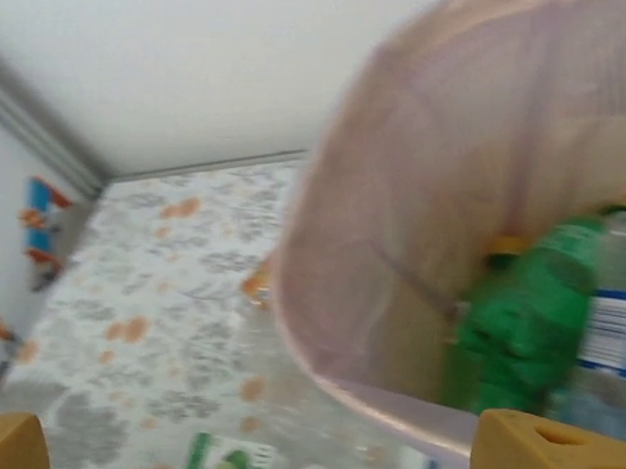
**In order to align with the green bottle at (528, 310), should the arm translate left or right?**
right

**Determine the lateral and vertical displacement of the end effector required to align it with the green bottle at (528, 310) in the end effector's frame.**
right 0.151 meters / down 0.099 meters

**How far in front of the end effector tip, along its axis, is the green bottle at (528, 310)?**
0.188 meters

